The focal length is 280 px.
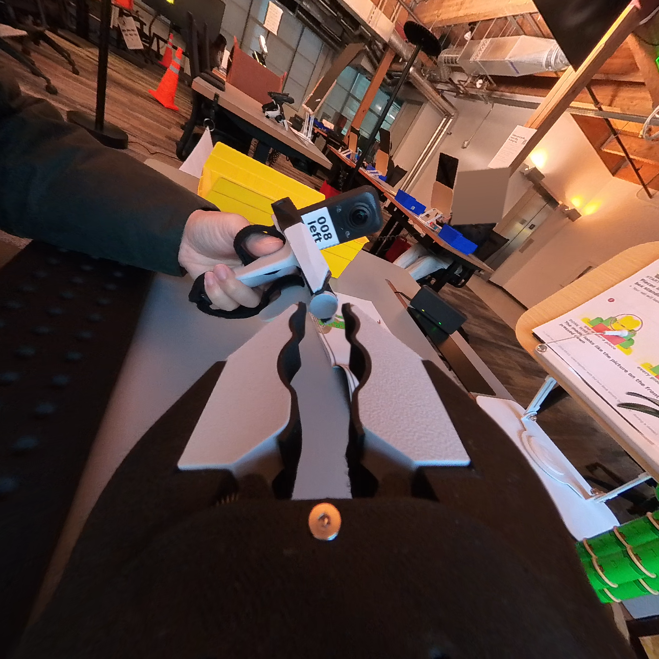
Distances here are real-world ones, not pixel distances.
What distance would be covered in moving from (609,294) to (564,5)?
3.411 meters

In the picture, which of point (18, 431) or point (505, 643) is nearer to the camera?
point (505, 643)

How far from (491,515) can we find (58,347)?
265mm

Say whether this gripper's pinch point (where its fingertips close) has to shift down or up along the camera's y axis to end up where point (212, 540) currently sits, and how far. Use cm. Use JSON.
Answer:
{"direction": "down", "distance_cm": 5.0}

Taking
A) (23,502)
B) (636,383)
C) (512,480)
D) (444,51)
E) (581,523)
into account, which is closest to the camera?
(512,480)

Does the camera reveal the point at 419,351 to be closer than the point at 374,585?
No

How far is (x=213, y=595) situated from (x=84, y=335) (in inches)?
9.52

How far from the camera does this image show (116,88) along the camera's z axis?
11.290 ft

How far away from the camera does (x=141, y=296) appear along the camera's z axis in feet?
0.901

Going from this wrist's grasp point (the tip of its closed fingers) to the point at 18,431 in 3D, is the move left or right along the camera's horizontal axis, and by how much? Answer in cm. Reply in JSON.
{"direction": "left", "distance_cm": 17.0}

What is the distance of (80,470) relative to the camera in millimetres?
161

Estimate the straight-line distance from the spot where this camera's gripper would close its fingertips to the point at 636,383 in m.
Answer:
0.427

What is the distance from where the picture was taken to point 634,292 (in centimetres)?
38.1

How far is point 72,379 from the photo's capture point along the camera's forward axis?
0.185 m

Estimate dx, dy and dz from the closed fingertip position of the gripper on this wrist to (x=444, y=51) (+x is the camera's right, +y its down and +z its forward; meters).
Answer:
(1.994, -4.774, 4.617)

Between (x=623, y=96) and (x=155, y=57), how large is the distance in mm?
7506

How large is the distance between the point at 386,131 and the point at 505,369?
297.1 centimetres

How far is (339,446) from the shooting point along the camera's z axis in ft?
0.909

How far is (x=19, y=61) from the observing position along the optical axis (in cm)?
224.6

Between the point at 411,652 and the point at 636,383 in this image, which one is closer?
the point at 411,652

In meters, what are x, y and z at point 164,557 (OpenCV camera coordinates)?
(-0.027, 0.038, 0.046)

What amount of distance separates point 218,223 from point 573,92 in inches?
161.20

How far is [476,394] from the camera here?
1.679 ft

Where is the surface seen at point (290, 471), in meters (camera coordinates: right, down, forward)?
(-0.033, 0.119, 0.231)

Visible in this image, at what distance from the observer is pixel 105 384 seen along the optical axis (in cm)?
19.8

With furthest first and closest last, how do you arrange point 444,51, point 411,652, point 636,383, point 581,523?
point 444,51 > point 581,523 > point 636,383 > point 411,652

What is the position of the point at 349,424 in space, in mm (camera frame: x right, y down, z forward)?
(22, 104, 302)
